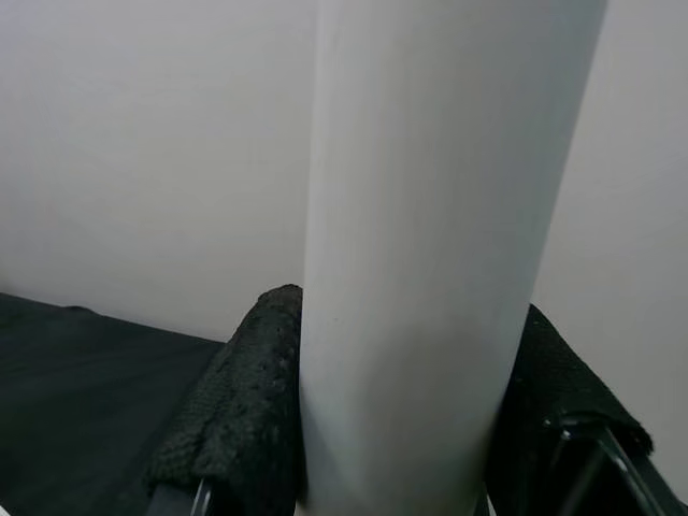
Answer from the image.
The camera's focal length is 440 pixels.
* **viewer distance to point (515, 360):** 0.066 metres
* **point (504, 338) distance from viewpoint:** 0.060 metres
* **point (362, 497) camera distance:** 0.065 metres
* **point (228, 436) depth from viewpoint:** 0.054 metres
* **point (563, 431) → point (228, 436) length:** 0.042 metres
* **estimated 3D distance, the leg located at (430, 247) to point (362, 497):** 0.039 metres
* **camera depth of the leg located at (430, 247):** 0.054 metres
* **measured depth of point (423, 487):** 0.064 metres
